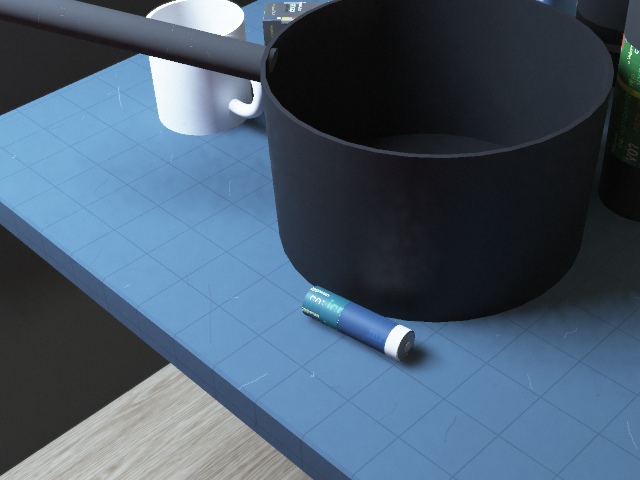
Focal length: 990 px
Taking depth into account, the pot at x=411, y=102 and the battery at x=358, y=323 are 21.2 cm apart.
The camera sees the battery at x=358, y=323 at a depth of 54.4 cm.
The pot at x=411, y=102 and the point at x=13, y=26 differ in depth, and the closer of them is the pot at x=411, y=102.
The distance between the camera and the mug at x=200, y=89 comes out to 70.5 cm.
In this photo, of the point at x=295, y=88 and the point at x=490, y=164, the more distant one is the point at x=295, y=88.
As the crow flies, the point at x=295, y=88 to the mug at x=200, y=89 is 9.9 cm.
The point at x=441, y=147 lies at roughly 69.6 cm from the camera.
